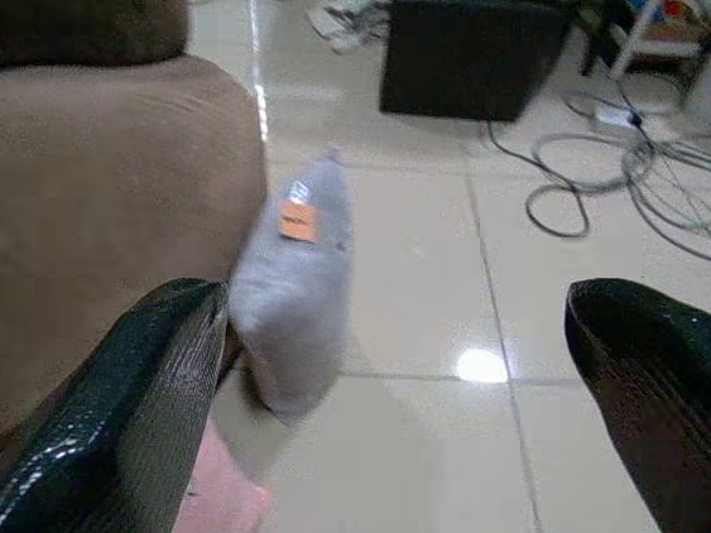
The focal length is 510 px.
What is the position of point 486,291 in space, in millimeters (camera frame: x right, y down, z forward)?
(256, 48, 1006)

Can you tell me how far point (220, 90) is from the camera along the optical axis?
2.478 feet

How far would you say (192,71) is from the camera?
78.9cm

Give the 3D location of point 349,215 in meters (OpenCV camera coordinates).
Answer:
(-0.009, -0.065, 0.654)

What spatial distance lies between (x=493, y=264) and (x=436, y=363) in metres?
0.27

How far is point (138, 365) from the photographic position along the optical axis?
66 mm

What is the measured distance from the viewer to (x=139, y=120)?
65.6cm

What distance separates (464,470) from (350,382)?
0.23 m

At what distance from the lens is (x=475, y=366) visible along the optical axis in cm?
90.4

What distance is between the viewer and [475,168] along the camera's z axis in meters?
1.24

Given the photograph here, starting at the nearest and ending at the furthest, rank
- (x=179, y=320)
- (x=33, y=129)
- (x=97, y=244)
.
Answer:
1. (x=179, y=320)
2. (x=97, y=244)
3. (x=33, y=129)

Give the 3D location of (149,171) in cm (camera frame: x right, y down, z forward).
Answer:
(-24.1, -11.2, 60.0)

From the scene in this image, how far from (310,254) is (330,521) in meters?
0.41

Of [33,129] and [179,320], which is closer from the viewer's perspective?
[179,320]

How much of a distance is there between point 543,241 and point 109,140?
33.61 inches

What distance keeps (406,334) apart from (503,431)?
0.23 m

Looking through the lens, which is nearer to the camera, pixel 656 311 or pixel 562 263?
pixel 656 311

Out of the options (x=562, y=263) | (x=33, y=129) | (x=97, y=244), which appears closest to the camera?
(x=97, y=244)

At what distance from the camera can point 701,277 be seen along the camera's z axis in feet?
3.47

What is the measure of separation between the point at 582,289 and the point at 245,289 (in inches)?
18.46

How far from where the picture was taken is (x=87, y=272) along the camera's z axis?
1.687 ft

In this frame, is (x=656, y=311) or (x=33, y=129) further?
(x=33, y=129)

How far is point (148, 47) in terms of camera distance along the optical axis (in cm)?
77.8
